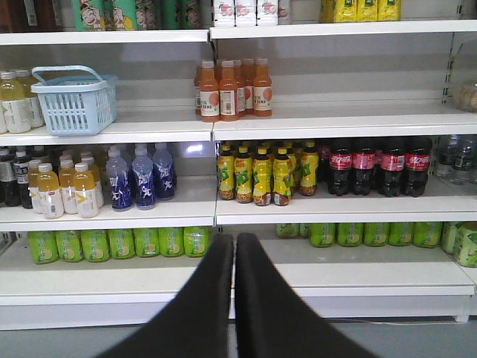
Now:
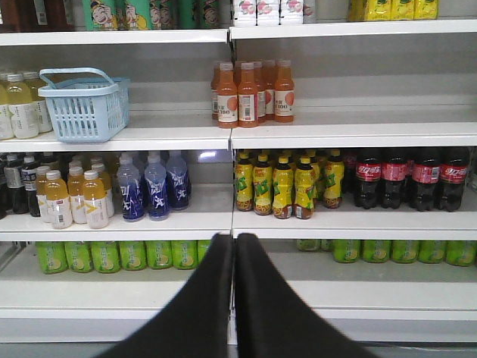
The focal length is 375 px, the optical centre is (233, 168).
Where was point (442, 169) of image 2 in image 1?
[407, 158]
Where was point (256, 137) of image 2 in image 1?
[236, 129]
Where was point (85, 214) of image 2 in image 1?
[76, 204]
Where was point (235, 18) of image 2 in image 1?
[215, 19]
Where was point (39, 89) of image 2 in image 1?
[32, 86]
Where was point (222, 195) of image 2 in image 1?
[206, 185]
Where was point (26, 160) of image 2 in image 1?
[17, 154]
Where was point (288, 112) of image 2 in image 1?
[266, 107]
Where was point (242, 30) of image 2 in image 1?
[222, 31]
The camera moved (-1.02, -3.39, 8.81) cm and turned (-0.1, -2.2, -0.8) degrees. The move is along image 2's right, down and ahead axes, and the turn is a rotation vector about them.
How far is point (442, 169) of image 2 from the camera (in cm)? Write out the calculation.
Same point in image 1: (407, 158)
Lens distortion: small
Without the rotation = (407, 158) rotated by (0.1, 2.2, 0.8) degrees = (425, 160)
Shift in x = 425 - 442 = -17 px
Pixels from centre = 425 - 233 = 192 px
Depth = (focal length · move right - pixels from centre · move ahead) / shift = (375 · (-1.02) - 192 · 8.81) / (-17) = (-382.5 - 1691.52) / (-17) = -2074.02 / (-17) = 122.0 cm
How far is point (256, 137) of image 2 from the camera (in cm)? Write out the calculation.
Same point in image 1: (236, 129)
Lens distortion: small
Without the rotation = (236, 129) rotated by (0.1, 2.2, 0.8) degrees = (251, 128)
Shift in y = 128 - 137 = -9 px, too small to triangulate
Depth ≈ 107.7 cm
